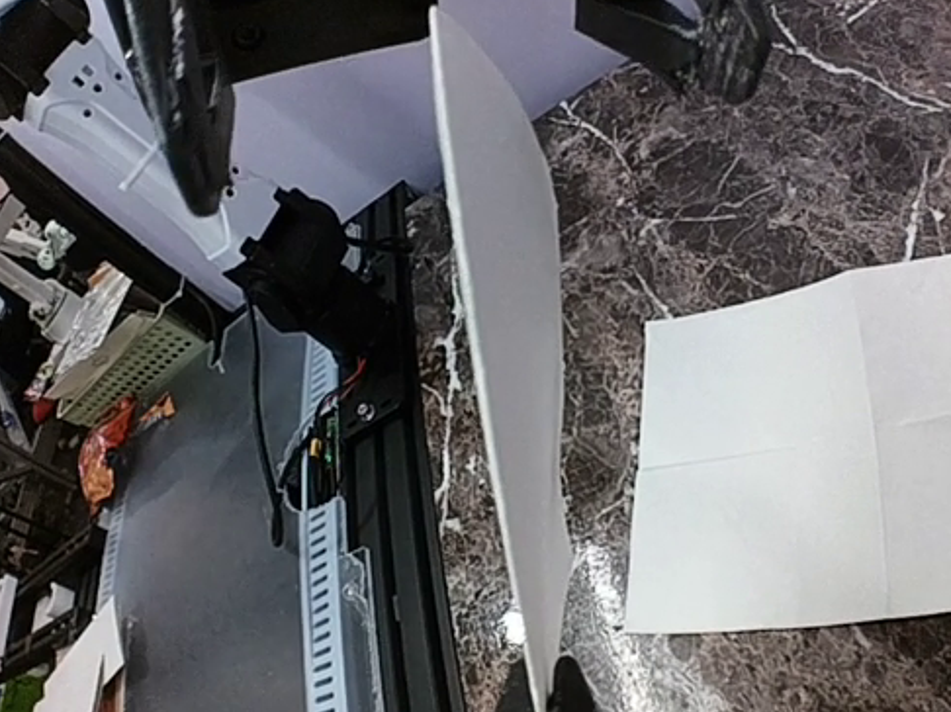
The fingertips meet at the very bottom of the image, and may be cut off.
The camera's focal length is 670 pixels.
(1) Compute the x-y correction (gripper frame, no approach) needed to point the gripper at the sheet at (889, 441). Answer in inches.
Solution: 6.4 right and 3.1 down
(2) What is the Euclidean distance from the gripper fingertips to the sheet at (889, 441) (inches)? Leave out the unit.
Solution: 10.0
